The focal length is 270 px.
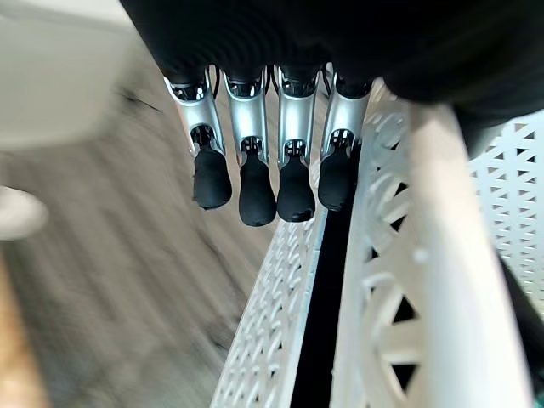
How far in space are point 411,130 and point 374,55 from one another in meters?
0.023

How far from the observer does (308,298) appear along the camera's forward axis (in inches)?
4.38

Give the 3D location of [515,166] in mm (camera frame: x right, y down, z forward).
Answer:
(169, -38, 189)

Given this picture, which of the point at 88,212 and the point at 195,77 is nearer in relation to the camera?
the point at 195,77

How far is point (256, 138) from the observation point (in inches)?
4.38

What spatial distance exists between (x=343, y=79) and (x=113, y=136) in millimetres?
1035

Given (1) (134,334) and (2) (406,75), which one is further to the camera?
(1) (134,334)

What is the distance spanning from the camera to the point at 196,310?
686mm

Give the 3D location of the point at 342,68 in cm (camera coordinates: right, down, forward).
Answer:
(1.5, -3.6, 6.3)

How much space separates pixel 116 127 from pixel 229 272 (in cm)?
64.9

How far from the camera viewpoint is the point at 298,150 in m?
0.110

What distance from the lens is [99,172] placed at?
0.822 meters

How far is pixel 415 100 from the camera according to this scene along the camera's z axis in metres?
0.064

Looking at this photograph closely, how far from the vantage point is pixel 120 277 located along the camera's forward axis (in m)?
0.674

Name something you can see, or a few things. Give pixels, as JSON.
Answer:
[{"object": "wall", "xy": [433, 237]}]

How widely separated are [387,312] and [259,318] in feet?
0.390

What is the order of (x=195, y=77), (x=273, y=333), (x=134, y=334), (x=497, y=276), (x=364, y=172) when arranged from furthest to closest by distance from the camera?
(x=134, y=334) → (x=273, y=333) → (x=364, y=172) → (x=195, y=77) → (x=497, y=276)

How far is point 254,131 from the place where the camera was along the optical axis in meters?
0.110
